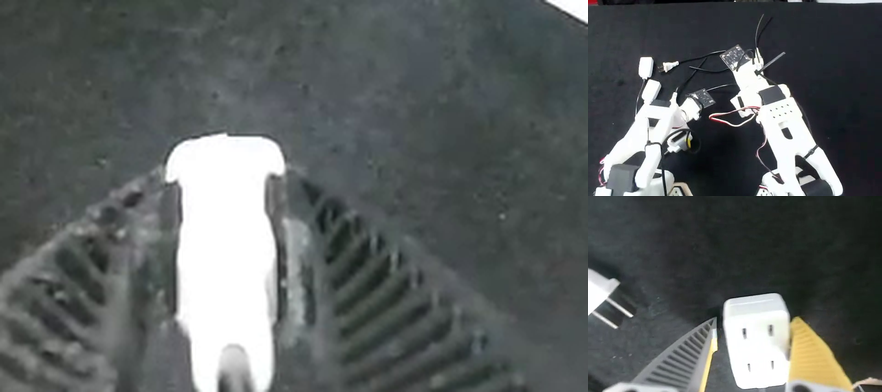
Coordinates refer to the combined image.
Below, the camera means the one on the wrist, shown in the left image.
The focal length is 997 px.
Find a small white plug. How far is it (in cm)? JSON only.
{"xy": [227, 291], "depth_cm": 11.9}
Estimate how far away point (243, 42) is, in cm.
19.1
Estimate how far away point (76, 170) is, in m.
0.191
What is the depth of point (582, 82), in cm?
19.6
